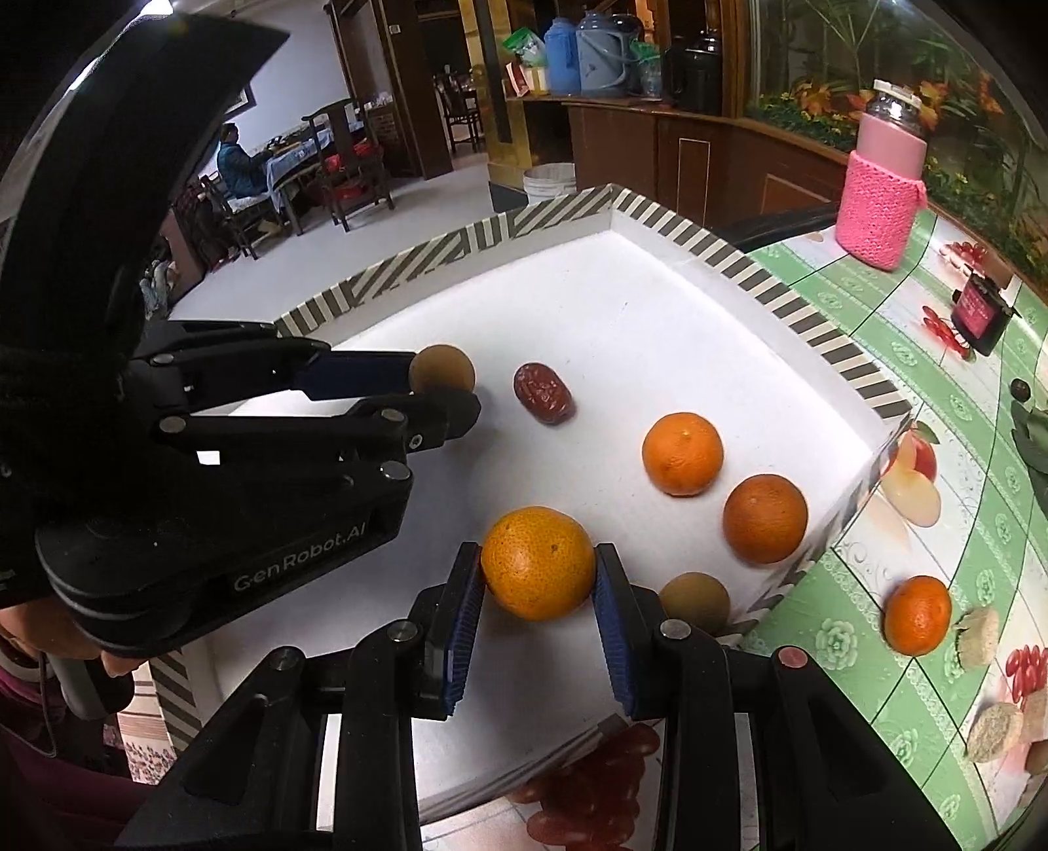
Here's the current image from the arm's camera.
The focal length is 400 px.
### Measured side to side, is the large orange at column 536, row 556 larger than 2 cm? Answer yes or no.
yes

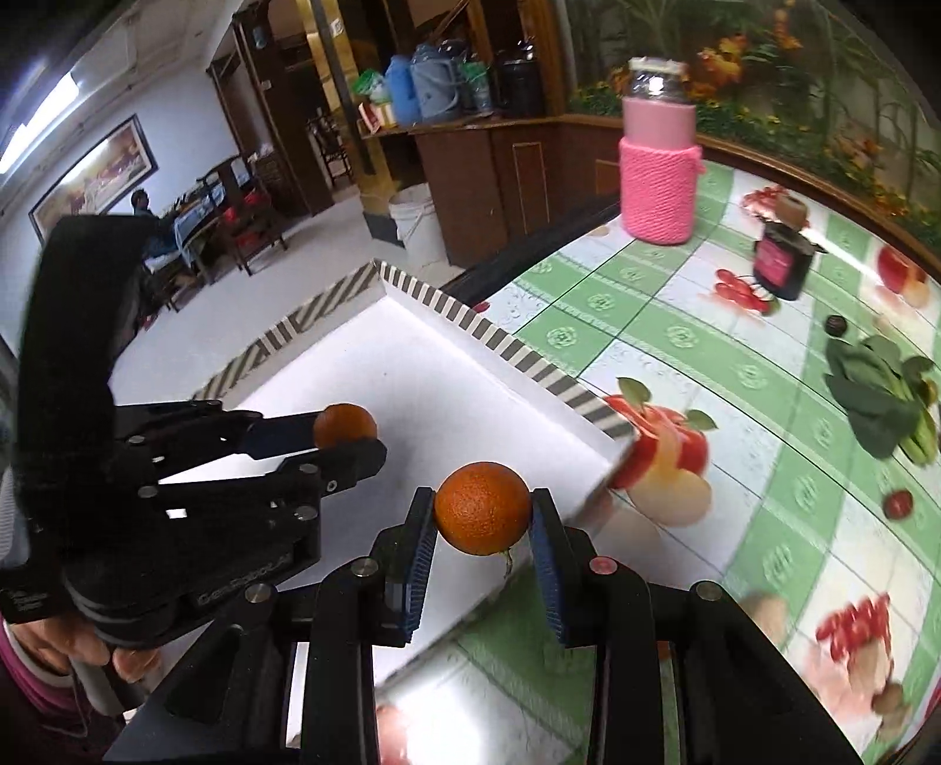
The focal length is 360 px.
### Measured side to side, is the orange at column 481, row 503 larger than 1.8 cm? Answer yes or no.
yes

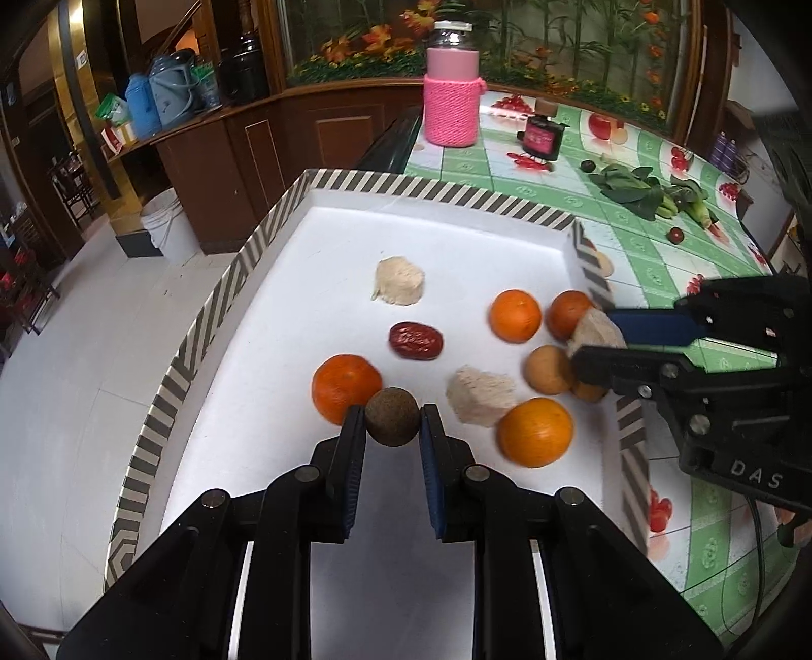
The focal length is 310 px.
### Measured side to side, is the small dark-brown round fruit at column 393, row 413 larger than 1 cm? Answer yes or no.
yes

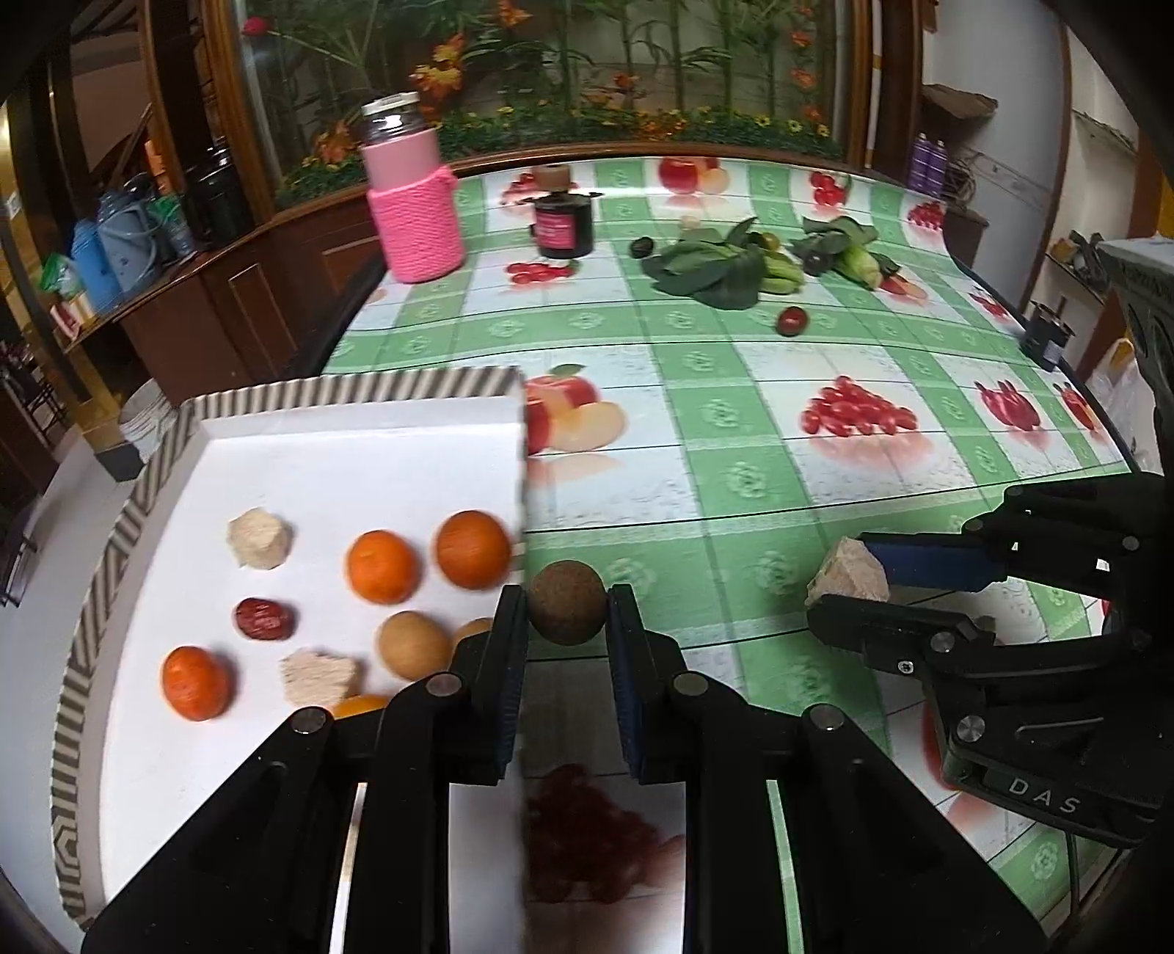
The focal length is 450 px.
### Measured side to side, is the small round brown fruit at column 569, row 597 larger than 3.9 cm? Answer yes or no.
no

